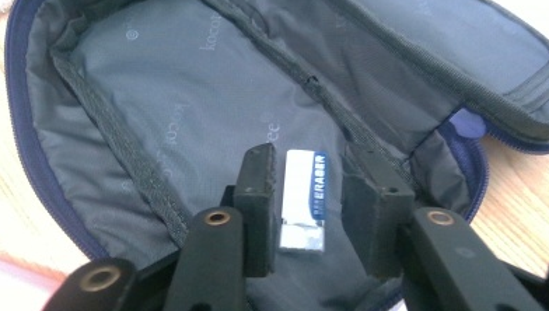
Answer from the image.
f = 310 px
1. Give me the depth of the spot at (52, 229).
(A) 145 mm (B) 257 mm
A
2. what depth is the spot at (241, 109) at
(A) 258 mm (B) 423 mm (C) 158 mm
C
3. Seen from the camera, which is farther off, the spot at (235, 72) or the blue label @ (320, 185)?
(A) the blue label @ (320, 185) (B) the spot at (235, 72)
B
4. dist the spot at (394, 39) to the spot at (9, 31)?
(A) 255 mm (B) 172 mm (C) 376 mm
B
